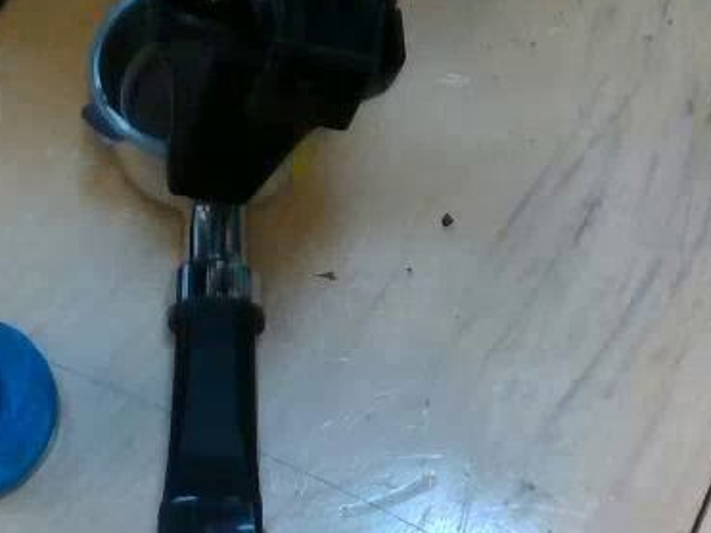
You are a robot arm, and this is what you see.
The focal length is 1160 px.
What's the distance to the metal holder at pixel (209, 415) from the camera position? ~0.293 m.
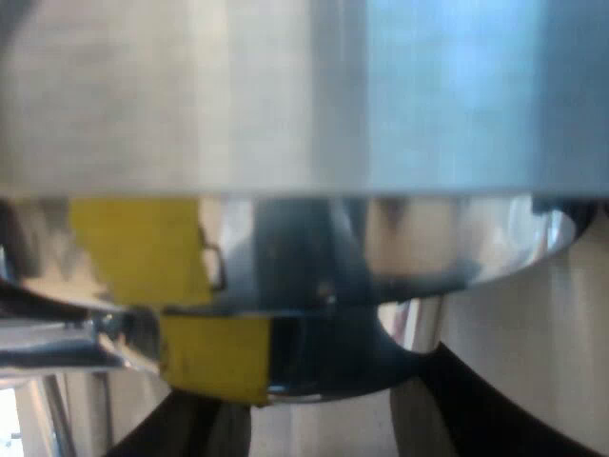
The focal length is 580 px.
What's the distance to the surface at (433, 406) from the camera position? ~0.082 m.
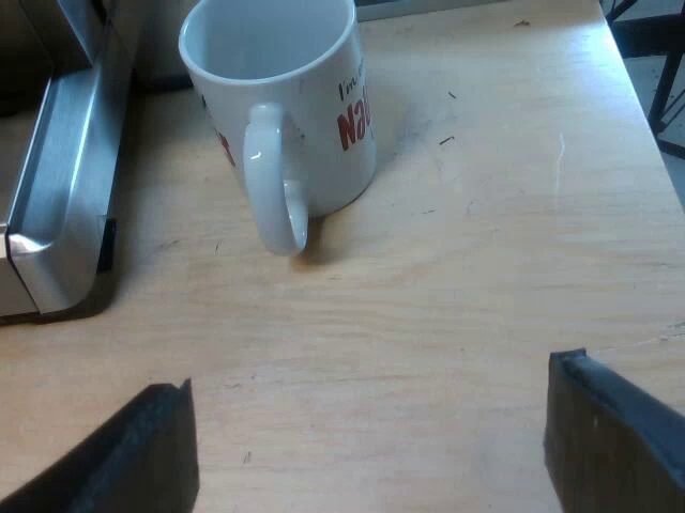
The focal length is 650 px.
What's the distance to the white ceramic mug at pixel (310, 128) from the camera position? ~0.298 m.
